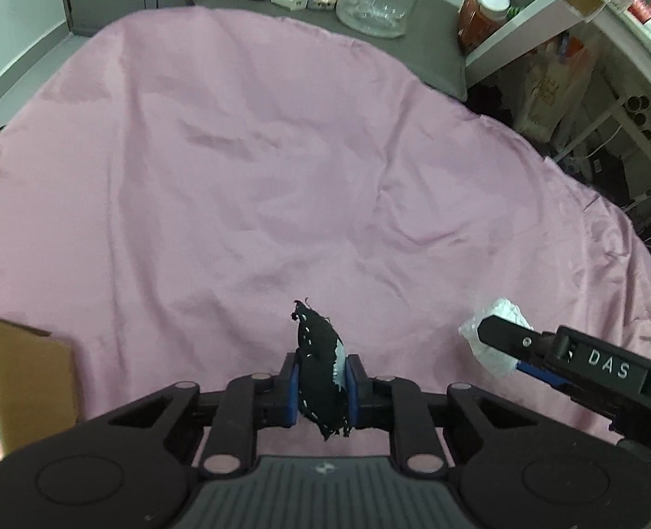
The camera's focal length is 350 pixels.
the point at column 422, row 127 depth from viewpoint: 32.0 cm
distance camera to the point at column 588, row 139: 71.5 cm
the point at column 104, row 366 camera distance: 18.9 cm
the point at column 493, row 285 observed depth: 27.5 cm
